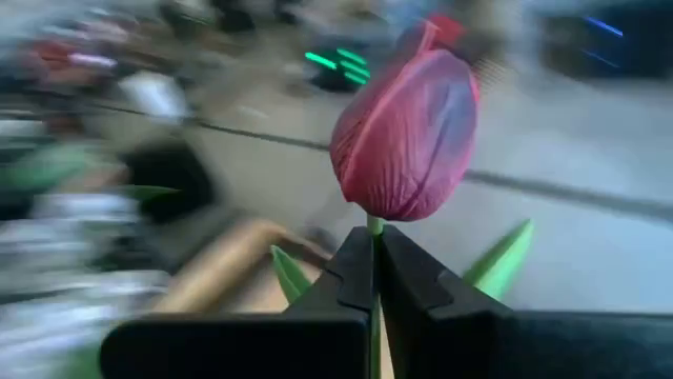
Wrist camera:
Q: Can you tell me which is farther away, the dark red tulip at <408, 135> or pixel <616, 216>?
[a] the dark red tulip at <408, 135>
[b] pixel <616, 216>
A: b
Q: Tell me the distance between the camera and pixel <441, 59>.
[a] 0.05 m
[b] 0.21 m
[c] 0.10 m
A: c
Q: Distance of pixel <544, 43> from the lens?
[a] 0.32 m
[b] 2.51 m
[c] 0.64 m
[d] 1.27 m
A: b
Q: distance camera pixel <623, 228>
[a] 1.37 m
[b] 0.18 m
[c] 0.35 m
[d] 0.69 m
A: a
Q: Who is nearer to the camera, pixel <405, 250> or pixel <544, 124>?
[a] pixel <544, 124>
[b] pixel <405, 250>
A: b
